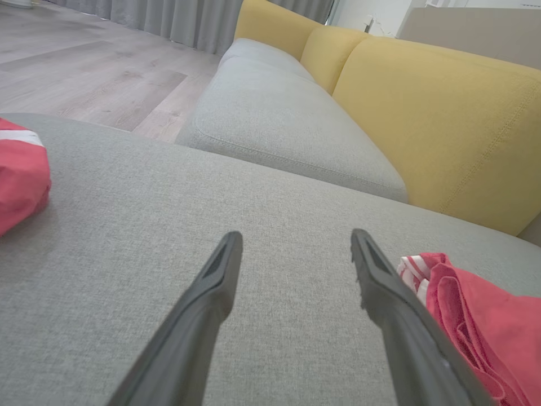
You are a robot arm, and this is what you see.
Q: Which of the pale wood floor at (74, 68) and the yellow backrest at (464, 124) is at the greater distance from the camera?
A: pale wood floor
Q: Give the depth of the spot at pixel (431, 181) relative to the camera. Measure in centimetres. Just the number.
A: 66.8
Q: Estimate depth: the spot at pixel (221, 120). Measure in centimetres. Just the number.
A: 60.1
Q: Less than 60 centimetres between the lens and the spot at pixel (248, 185)? True or false?
A: true
